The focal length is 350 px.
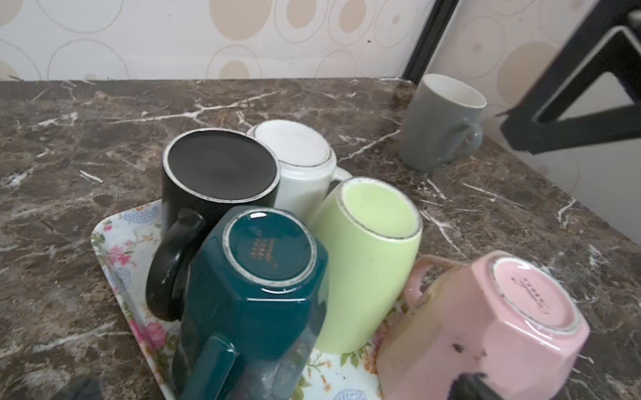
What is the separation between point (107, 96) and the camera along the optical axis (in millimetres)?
414

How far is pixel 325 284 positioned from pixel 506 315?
0.092 metres

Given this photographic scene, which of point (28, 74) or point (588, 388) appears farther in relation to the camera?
point (28, 74)

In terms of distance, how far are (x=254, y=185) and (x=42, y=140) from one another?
0.269 meters

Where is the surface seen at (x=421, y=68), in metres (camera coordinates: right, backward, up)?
(0.216, -0.817, 0.274)

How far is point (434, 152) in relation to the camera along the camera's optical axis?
1.581 feet

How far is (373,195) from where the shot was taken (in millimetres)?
243

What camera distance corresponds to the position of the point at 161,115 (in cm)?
42.1

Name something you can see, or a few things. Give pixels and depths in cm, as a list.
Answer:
- grey mug [441,125]: 45.6 cm

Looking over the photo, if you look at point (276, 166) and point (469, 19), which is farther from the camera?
point (469, 19)

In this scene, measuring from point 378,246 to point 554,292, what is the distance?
0.320 ft

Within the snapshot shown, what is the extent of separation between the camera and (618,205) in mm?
610

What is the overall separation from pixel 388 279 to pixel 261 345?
98mm

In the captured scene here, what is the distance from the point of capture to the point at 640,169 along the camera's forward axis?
0.584 meters

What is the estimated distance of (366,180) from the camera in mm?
251

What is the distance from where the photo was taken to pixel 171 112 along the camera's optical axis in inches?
17.07

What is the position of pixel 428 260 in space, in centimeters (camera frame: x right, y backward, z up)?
(8.1, -28.9, -4.4)

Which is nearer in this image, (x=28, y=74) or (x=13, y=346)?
(x=13, y=346)
